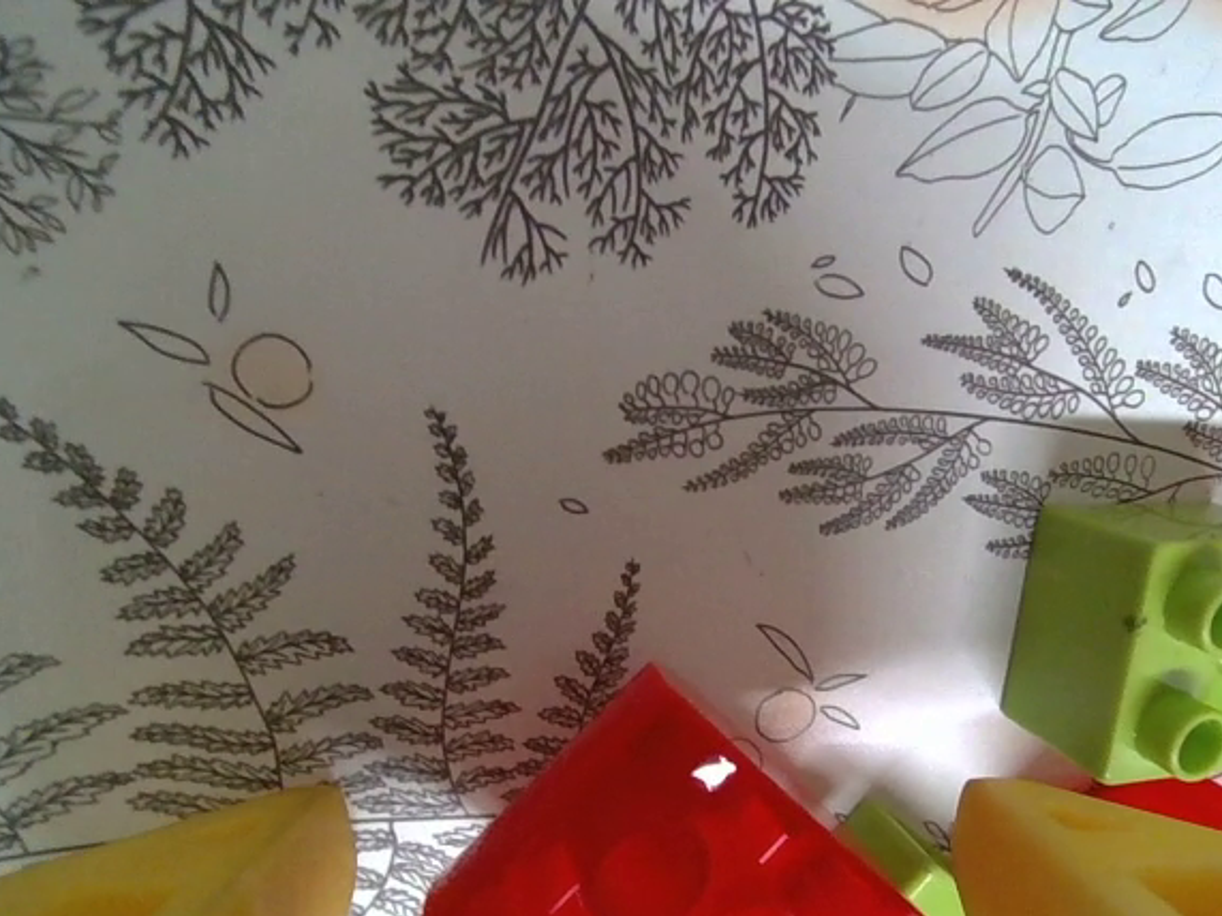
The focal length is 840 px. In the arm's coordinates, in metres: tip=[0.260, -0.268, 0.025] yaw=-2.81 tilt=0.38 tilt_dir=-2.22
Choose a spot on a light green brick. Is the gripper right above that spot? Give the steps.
Light green brick: pixel (1156, 643)
Going straight down, the gripper lands at: (654, 820)
Offset right in the image: about 0.061 m
Offset up in the image: about 0.016 m
Image right, in the arm's axes = (cos(yaw), sin(yaw)) = (cos(-2.81), sin(-2.81)) = (-0.946, -0.326)
Image up, in the arm's axes = (-sin(yaw), cos(yaw)) = (0.326, -0.946)
Move = offset right * image right + offset up * image up = 0.061 * (-0.946, -0.326) + 0.016 * (0.326, -0.946) = (-0.052, -0.035) m
Goal = tip + move = (0.260, -0.268) + (-0.052, -0.035) = (0.208, -0.303) m
Distance to move = sqrt((-0.052)^2 + (-0.035)^2) = 0.063 m
Lined up (within 0.02 m)? 0.063 >= 0.02, so no
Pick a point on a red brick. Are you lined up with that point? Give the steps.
Red brick: pixel (675, 889)
Going straight down, the gripper lands at: (654, 820)
Offset right in the image: about -0.002 m
Offset up in the image: about 0.000 m
Image right, in the arm's axes = (cos(yaw), sin(yaw)) = (cos(-2.81), sin(-2.81)) = (-0.946, -0.326)
Image up, in the arm's axes = (-sin(yaw), cos(yaw)) = (0.326, -0.946)
Move = offset right * image right + offset up * image up = -0.002 * (-0.946, -0.326) + 0.000 * (0.326, -0.946) = (0.002, 0.001) m
Goal = tip + move = (0.260, -0.268) + (0.002, 0.001) = (0.262, -0.267) m
Distance to move = sqrt(0.002^2 + 0.001^2) = 0.002 m
Lined up (within 0.02 m)? 0.002 < 0.02, so yes
